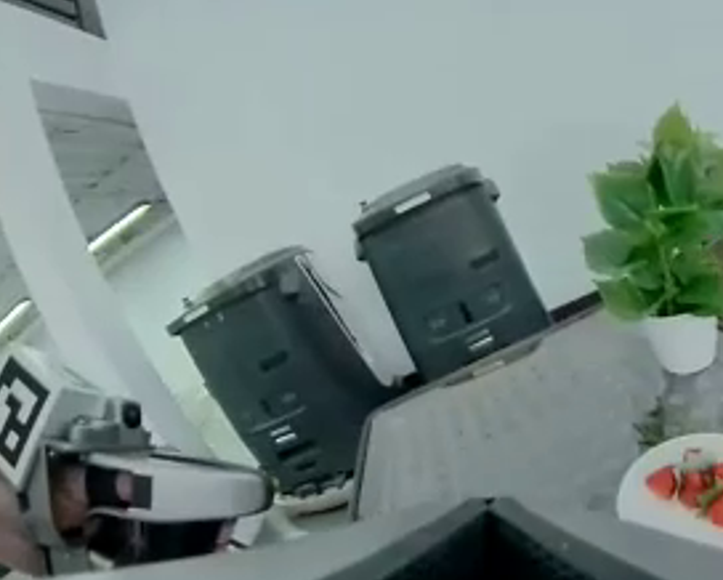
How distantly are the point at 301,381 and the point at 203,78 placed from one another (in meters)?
1.72

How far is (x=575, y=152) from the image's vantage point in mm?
1777

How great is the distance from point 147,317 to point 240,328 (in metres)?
2.27

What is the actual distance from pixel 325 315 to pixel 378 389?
1.387ft

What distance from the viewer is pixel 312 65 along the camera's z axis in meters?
1.96

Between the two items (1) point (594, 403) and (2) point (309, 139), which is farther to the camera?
(2) point (309, 139)

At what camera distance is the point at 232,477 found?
0.727 ft

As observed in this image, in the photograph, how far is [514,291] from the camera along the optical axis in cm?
144.6

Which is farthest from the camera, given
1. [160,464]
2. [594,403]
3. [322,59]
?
[322,59]

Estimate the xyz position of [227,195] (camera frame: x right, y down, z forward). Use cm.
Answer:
(-73.5, -50.2, 223.8)

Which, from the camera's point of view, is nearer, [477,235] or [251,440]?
[477,235]

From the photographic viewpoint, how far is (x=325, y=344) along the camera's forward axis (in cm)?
171.1

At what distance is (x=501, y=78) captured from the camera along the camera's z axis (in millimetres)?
1774

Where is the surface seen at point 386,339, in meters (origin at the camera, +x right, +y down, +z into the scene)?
(0.127, 0.259, 2.138)

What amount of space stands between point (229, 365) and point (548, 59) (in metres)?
2.04

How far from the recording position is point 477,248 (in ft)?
4.70

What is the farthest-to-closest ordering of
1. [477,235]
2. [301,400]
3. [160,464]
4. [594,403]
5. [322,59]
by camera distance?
[322,59] → [301,400] → [477,235] → [594,403] → [160,464]

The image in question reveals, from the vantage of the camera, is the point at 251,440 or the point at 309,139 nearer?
the point at 251,440

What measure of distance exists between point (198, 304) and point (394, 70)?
1.38 metres

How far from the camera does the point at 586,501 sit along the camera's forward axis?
0.35 meters

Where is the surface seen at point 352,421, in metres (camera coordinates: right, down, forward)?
(-0.052, 0.523, 1.600)

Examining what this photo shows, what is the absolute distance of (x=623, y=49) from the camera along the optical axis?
5.349 ft

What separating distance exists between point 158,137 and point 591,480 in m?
2.64
